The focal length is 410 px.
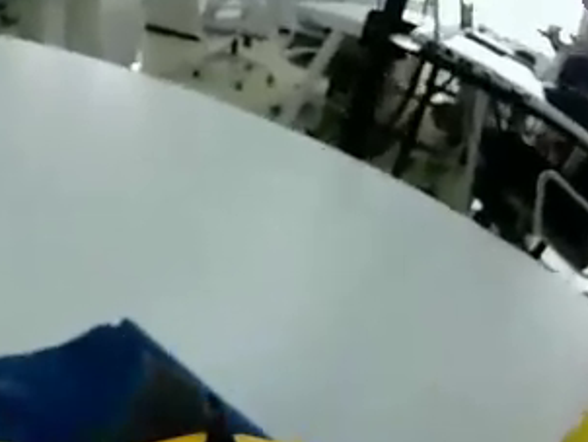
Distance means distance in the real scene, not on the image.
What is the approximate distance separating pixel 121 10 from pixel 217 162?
102.81 inches

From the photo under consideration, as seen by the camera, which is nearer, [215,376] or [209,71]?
[215,376]

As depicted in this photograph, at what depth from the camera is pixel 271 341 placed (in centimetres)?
23.0

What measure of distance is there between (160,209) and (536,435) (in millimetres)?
320

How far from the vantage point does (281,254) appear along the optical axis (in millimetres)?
294

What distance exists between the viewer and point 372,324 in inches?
10.27

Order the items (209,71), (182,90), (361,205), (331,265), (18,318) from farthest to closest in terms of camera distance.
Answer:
(209,71) > (182,90) > (361,205) > (331,265) > (18,318)

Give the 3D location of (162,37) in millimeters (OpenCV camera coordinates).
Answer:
(-1100, -1670, 3317)

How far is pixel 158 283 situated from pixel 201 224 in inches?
2.66

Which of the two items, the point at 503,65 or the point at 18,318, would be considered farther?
the point at 503,65

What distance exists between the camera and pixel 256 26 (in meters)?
2.897

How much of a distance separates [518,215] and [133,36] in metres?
2.601

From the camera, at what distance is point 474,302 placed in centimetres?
30.5

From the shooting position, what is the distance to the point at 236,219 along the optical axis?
0.314 meters

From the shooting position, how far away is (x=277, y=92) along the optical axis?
262.2 cm

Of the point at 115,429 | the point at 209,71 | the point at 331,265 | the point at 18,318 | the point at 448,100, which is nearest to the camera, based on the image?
the point at 115,429

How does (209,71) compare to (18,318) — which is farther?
(209,71)

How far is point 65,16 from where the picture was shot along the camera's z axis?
90.48 inches

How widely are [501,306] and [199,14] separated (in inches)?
125.39

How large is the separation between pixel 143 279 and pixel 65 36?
293.5cm

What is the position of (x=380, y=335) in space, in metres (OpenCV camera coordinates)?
(0.057, 0.072, 0.255)

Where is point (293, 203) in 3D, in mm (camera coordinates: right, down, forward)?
(-1, -15, 348)

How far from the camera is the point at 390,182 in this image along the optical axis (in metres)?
0.425
